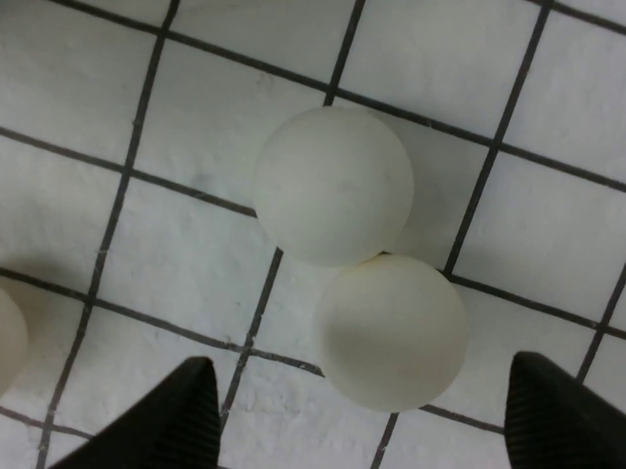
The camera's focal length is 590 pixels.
Q1. Roughly how far is the surface at 516,220 from the surface at 625,143 in the actual scene in centimetres?
A1. 3.7

Q2. depth check: the surface at 504,377 vs the surface at 291,236, which is farther
A2. surface at 504,377

Q3. Determine whether the surface at 516,220 is located at a distance greater than 30 centimeters from the camera. Return a boolean.
A3. False

Q4. Could you tell me how far apart the surface at 504,377 and the surface at 291,236 really are in centimetres?
A4. 8.2

Q5. Which is nearer to the camera, would you say: the surface at 485,413 or the surface at 304,178?
A5. surface at 304,178

Q6. depth of the surface at 625,143
[centimetres]
A6. 16.6

Q7. What distance separates the surface at 618,49 from the camera in centimetres?
A7. 16.4

